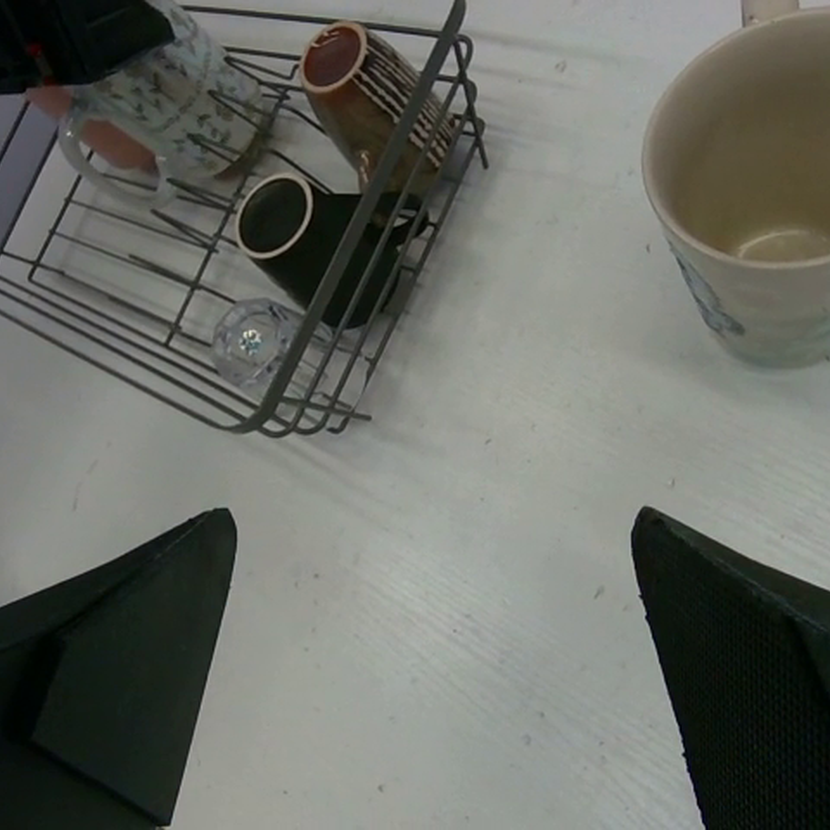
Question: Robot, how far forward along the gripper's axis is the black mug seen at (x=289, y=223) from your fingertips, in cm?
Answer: I'd say 21.8 centimeters.

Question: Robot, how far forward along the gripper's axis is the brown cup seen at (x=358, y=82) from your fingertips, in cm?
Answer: I'd say 26.6 centimeters.

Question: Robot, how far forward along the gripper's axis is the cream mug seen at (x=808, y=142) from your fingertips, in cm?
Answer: I'd say 17.2 centimeters.

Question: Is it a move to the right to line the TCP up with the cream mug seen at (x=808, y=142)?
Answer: Yes.

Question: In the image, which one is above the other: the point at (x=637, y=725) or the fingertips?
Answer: The fingertips appear above the point at (x=637, y=725) in the image.

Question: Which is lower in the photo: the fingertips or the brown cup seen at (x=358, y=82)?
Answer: In the photo, the fingertips appear lower than the brown cup seen at (x=358, y=82).

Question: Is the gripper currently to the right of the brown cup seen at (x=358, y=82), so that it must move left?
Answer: Yes.

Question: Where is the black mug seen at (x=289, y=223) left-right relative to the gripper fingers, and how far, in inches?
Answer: 2.9 inches to the left or so.

